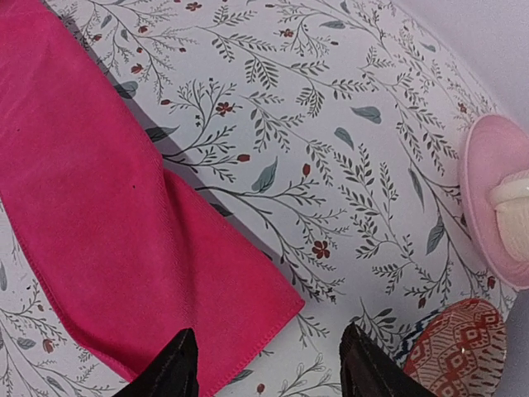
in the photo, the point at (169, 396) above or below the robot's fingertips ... below
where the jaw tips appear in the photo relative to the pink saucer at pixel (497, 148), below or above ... below
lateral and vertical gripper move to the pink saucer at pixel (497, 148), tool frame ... 27.0 cm to the right; 3.2 cm up
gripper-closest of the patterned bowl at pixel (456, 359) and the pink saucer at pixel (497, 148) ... patterned bowl
